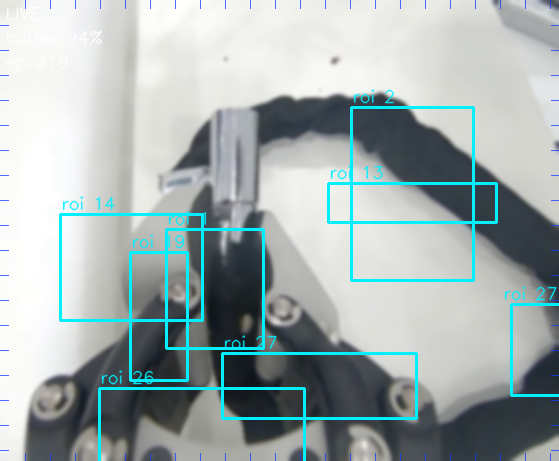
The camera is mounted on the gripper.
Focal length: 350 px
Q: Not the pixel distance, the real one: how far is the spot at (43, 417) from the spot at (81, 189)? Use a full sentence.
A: The estimated distance from the spot at (81, 189) to the spot at (43, 417) is 4 inches.
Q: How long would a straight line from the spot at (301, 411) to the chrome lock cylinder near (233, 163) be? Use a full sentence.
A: The spot at (301, 411) and the chrome lock cylinder near (233, 163) are 3 inches apart.
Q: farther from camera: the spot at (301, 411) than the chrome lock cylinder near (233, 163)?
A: nope
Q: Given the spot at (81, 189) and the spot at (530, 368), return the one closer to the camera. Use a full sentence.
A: Between the spot at (530, 368) and the spot at (81, 189), the nearer to the camera turns out to be the spot at (81, 189).
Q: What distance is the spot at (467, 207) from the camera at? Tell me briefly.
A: The spot at (467, 207) is at a depth of 7 inches.
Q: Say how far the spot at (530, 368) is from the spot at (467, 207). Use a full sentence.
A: The vector from the spot at (530, 368) to the spot at (467, 207) has a length of 3 inches.
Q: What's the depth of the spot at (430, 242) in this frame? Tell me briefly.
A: The spot at (430, 242) sits 7 inches from the camera.
